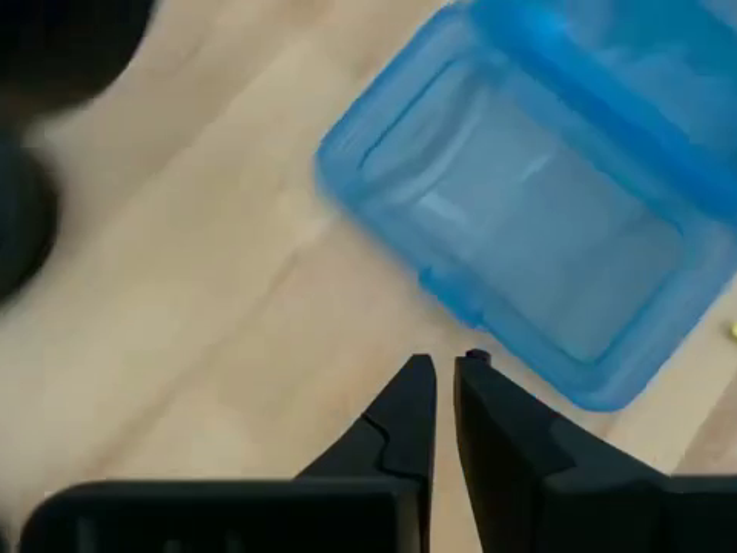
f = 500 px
depth at pixel (105, 115) ... 11.1 inches.
depth at pixel (158, 182) ... 10.9 inches.
depth at pixel (118, 334) ... 10.4 inches.
depth at pixel (558, 163) ... 11.1 inches.
